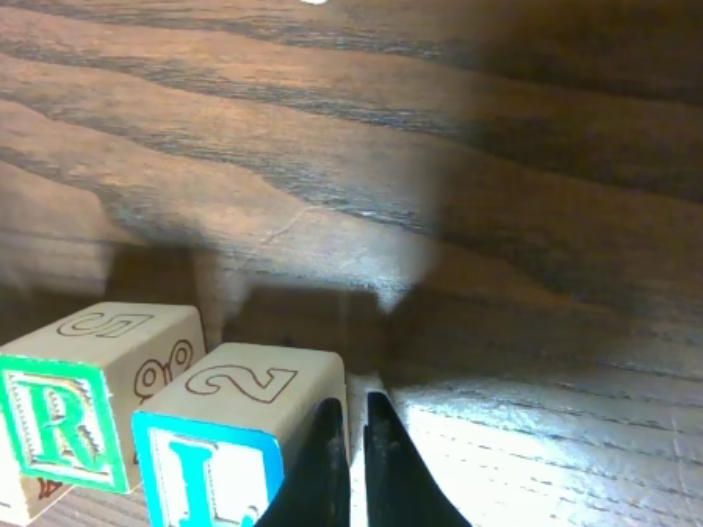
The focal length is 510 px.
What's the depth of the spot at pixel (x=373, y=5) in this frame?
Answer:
around 87 millimetres
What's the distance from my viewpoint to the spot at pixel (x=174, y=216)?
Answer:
around 111 millimetres
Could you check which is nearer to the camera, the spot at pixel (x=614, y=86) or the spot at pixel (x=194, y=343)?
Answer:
the spot at pixel (x=614, y=86)
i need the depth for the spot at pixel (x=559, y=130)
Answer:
around 83 millimetres
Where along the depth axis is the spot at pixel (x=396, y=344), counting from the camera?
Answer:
around 102 millimetres
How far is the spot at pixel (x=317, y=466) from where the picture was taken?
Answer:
around 70 millimetres
